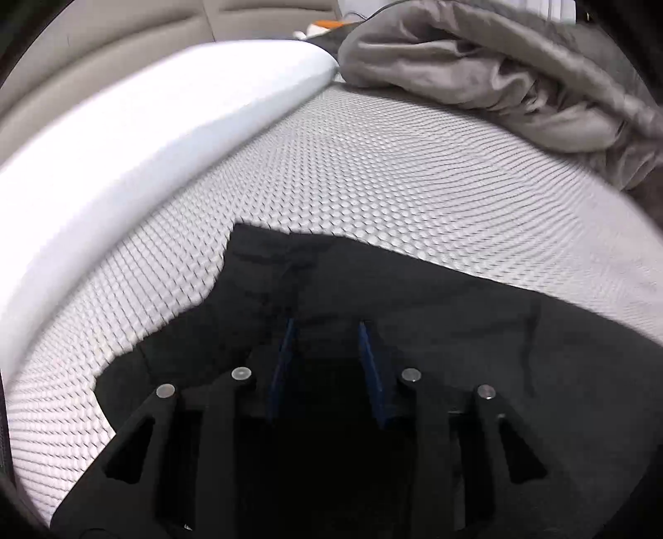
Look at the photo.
How far away from the viewer does the pants at [435, 331] sit? ~142 mm
Say the depth of the point at [142, 149]. ~200 mm
What distance is the point at [429, 236] from the camera at? ~196 mm
The point at [496, 371] vs the point at [489, 253]: is the first one nearer the camera? Yes or no? yes
